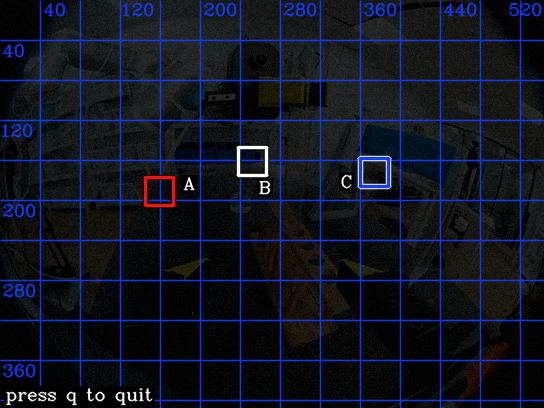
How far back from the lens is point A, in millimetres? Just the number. 525
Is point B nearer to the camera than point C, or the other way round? point B
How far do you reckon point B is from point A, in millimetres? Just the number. 1339
